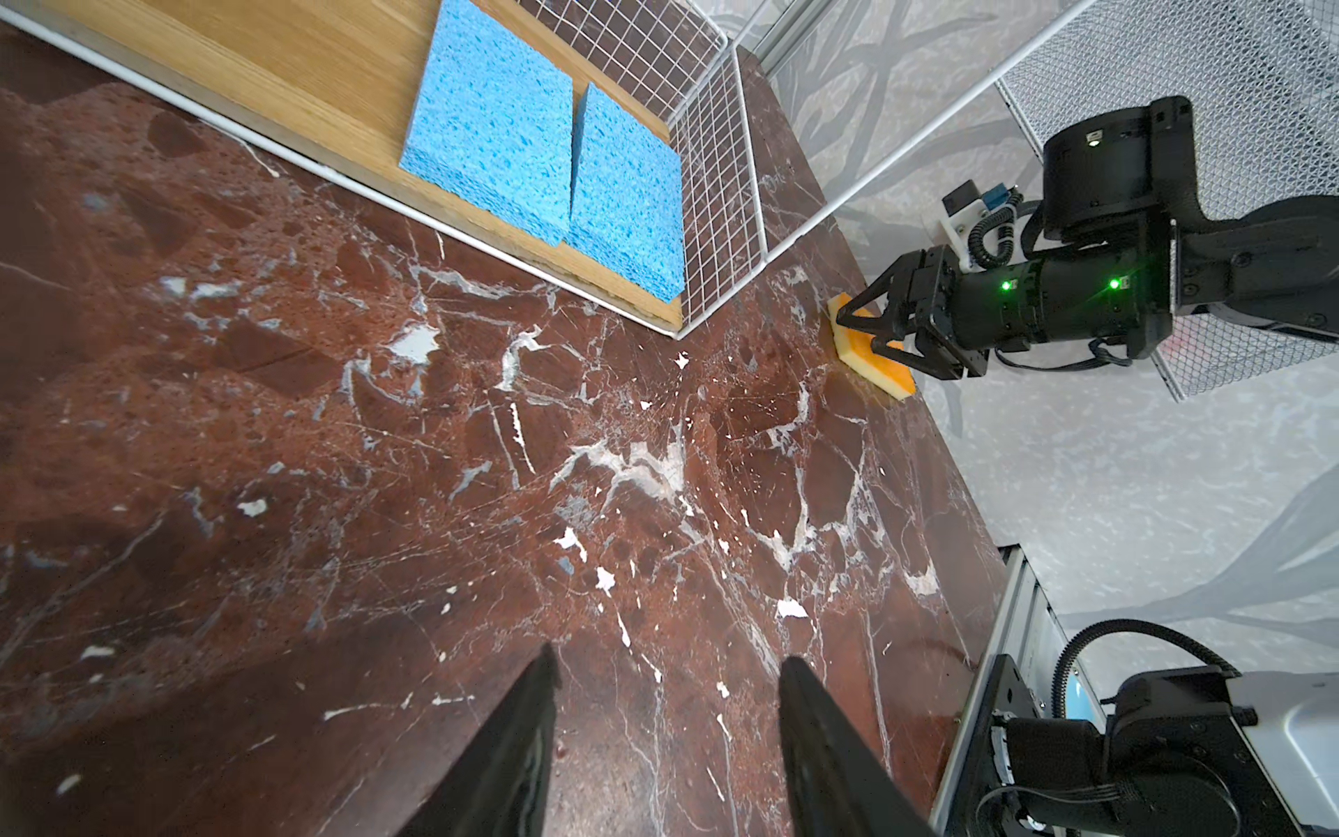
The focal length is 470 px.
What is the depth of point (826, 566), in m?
0.32
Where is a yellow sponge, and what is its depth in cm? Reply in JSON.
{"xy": [890, 376], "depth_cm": 48.4}
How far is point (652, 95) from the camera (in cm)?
36.9
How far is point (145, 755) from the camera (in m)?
0.12
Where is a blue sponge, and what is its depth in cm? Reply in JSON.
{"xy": [490, 129], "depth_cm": 22.9}
